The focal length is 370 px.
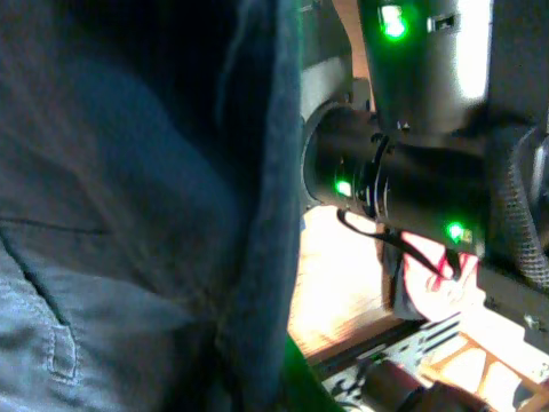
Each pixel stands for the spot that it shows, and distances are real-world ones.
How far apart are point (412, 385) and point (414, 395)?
13 mm

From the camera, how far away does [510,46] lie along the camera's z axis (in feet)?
0.340

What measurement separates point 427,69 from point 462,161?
0.047 m

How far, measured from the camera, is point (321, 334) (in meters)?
0.441

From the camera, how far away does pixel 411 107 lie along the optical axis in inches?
4.98

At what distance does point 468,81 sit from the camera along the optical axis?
0.374ft

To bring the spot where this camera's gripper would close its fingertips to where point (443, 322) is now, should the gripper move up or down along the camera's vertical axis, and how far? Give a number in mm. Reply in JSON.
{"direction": "down", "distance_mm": 130}

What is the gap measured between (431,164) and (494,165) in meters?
0.034

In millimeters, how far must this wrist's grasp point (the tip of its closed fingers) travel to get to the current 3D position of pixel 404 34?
97

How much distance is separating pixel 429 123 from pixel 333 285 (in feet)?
1.070

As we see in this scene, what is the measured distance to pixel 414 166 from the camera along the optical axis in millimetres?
160

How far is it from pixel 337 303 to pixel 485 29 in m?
0.377

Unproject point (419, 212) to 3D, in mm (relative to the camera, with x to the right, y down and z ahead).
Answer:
(62, 3, 163)

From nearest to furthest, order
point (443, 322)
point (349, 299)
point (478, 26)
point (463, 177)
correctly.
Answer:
1. point (478, 26)
2. point (463, 177)
3. point (349, 299)
4. point (443, 322)

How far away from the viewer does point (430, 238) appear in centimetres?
16.9

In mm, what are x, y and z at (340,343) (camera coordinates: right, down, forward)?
(80, 171, 464)

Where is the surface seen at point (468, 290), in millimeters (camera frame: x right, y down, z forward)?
(277, 121, 549)

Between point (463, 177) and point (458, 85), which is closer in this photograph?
point (458, 85)

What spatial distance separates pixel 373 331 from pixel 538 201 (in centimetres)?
40.6

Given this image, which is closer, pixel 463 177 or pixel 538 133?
pixel 538 133

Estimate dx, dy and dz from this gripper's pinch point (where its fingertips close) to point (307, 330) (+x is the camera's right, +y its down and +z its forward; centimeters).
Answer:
(4.3, 10.7, 33.0)

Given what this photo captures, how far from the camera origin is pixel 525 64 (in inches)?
4.11

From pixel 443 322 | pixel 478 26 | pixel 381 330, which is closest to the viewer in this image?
pixel 478 26

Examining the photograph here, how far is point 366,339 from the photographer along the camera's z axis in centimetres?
48.4

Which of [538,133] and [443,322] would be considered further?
[443,322]

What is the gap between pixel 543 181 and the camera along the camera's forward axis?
0.394 feet
